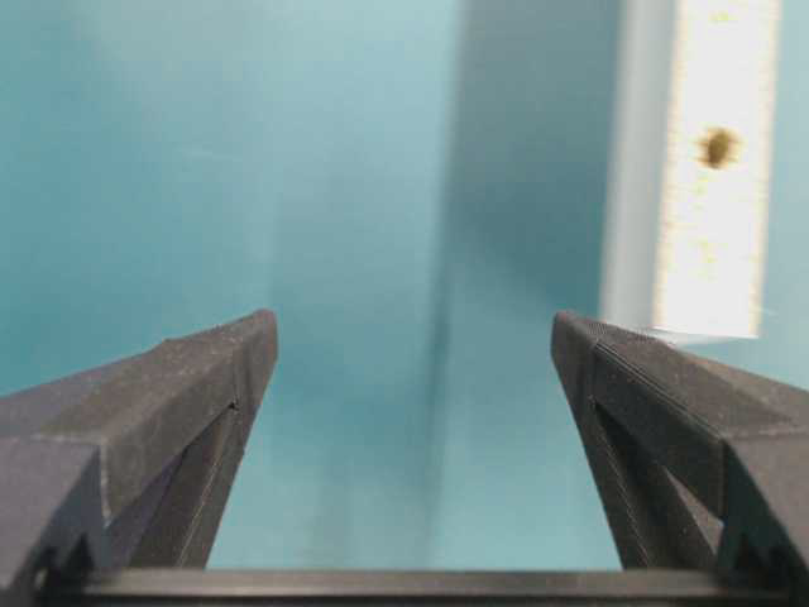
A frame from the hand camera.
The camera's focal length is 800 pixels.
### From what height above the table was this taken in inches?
7.8 in.

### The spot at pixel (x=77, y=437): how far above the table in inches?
5.2 in.

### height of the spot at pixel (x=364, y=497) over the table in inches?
0.0 in.

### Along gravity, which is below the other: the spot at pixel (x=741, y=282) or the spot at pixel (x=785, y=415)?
The spot at pixel (x=741, y=282).

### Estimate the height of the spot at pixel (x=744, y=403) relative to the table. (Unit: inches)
4.7 in.

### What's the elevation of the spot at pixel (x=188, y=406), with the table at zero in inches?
4.4 in.

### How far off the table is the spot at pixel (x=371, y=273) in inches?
0.0 in.

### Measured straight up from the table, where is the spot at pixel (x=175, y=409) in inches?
4.6 in.

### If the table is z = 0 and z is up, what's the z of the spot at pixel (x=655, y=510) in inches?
3.8 in.

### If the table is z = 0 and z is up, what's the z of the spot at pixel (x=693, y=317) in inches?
2.0 in.

